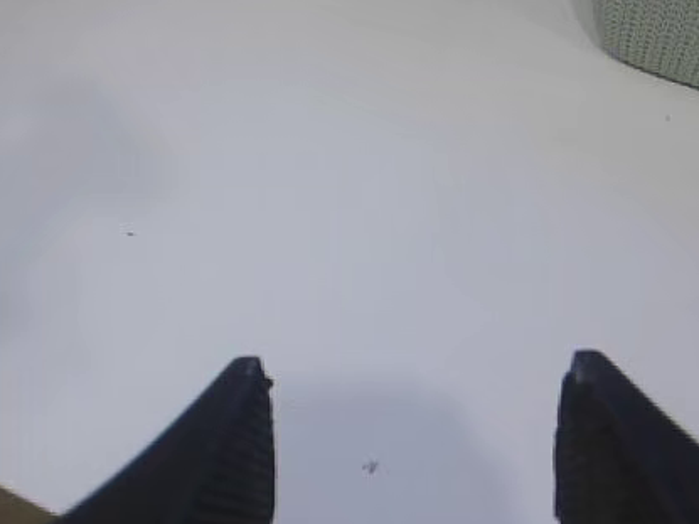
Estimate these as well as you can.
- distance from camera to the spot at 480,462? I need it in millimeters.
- 364 millimeters from the camera.
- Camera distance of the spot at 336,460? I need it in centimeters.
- I'd estimate 37.1 centimeters.
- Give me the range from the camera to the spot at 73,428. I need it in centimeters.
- Approximately 38.9 centimeters.
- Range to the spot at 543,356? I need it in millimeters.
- The depth is 388 millimeters.
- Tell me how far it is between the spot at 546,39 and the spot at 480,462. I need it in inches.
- They're about 10.6 inches apart.
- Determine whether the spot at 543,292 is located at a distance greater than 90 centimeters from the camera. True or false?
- false
